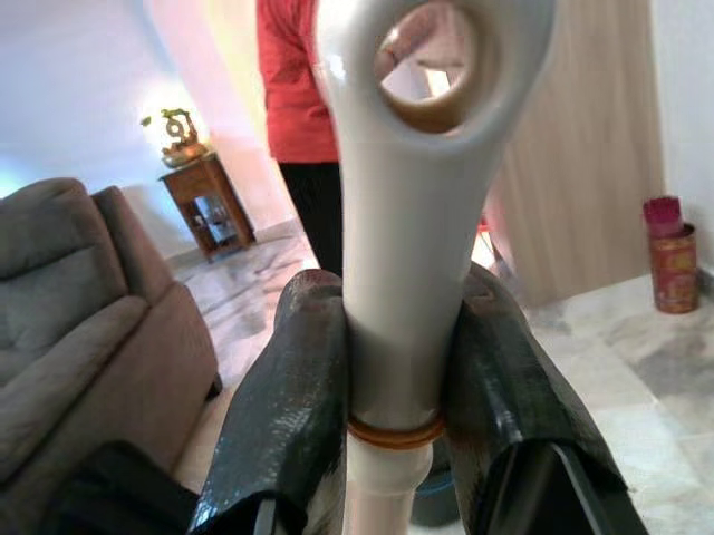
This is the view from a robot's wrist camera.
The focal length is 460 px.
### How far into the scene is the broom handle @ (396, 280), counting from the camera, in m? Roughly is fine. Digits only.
0.07

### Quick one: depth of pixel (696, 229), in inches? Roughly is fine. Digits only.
46

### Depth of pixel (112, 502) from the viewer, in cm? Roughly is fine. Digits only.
92

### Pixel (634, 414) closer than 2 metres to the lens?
Yes

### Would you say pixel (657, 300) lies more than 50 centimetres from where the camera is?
Yes

